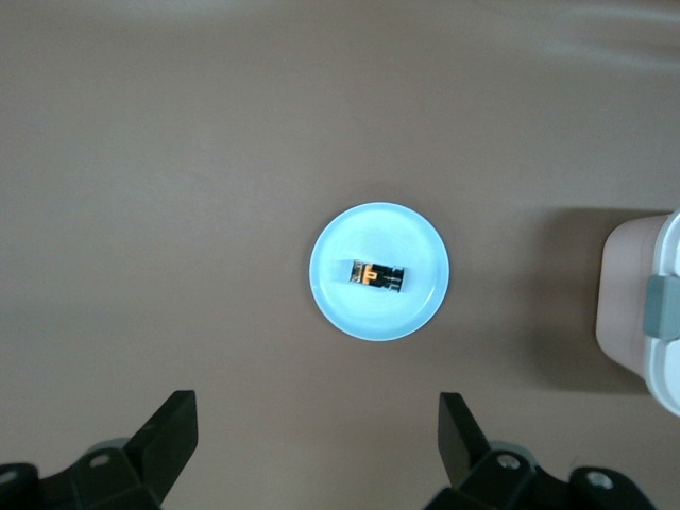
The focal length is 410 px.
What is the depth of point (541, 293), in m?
0.57
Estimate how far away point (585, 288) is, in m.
0.57
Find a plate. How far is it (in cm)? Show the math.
Location: (378, 233)
Opposite edges: (309, 272), (448, 272)
Size in pixels = 448 - 309 = 139 px
Physical size: about 18.7 cm
Depth = focal length * physical size / size in pixels = 410 * 18.7 / 139 = 55.2 cm
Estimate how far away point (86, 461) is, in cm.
10.5
